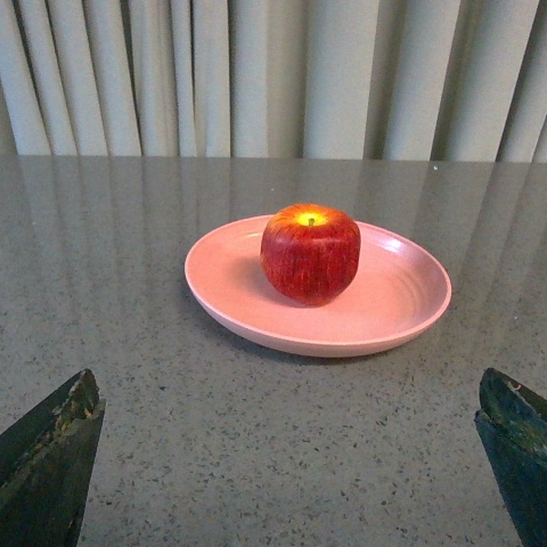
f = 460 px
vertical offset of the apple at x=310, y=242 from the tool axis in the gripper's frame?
2.3 inches down.
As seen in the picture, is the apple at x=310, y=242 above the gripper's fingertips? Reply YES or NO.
YES.
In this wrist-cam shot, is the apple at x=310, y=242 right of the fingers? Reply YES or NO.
YES.
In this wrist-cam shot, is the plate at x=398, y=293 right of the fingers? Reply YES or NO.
YES.
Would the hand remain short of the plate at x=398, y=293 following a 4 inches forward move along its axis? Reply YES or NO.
YES.
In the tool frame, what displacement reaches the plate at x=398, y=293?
4.4 inches to the right, 4.5 inches down and 8.6 inches forward.
